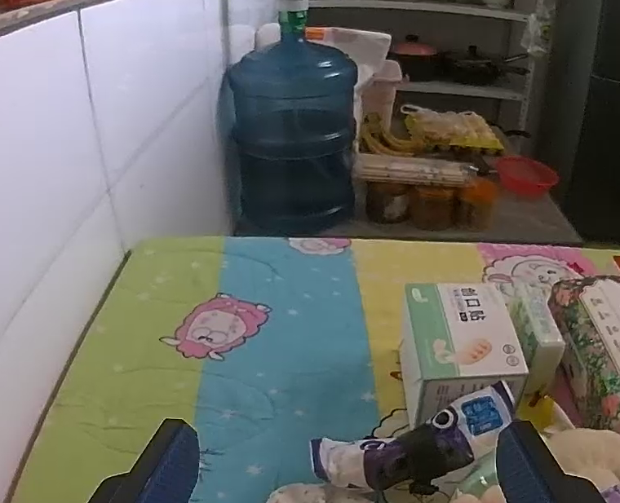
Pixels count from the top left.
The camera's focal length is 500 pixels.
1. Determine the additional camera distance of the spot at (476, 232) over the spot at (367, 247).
586 millimetres
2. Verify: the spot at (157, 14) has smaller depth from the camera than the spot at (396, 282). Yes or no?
no
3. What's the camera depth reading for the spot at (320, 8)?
1989 millimetres
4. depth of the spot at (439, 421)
264 millimetres
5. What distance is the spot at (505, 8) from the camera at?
1951 millimetres
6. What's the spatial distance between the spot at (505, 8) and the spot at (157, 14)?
1895 millimetres
